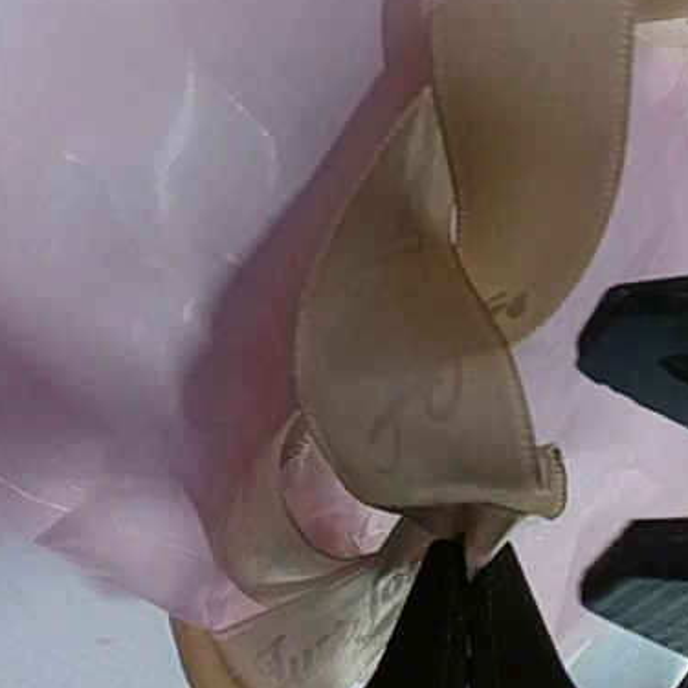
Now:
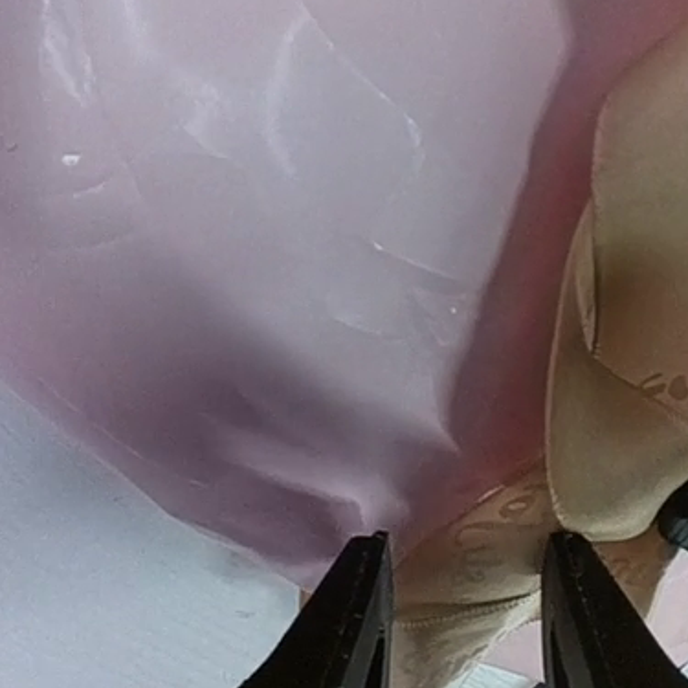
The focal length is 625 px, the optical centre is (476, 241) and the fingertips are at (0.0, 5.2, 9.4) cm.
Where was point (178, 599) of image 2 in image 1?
[38, 628]
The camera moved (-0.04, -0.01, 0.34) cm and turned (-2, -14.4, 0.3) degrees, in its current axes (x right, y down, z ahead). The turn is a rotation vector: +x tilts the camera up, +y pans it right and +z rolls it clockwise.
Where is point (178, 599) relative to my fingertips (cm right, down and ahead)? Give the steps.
In image 1: (38, 628)
Lens distortion: too large to triangulate
Estimated depth ≈ 11.6 cm
Right of the camera ≈ -6.8 cm
Down from the camera ≈ 8.2 cm
Offset = (right, down, depth) − fingertips = (-6.8, 8.2, 11.6) − (0.0, 5.2, 9.4) = (-6.8, 3.0, 2.2) cm
Between the fingers? no
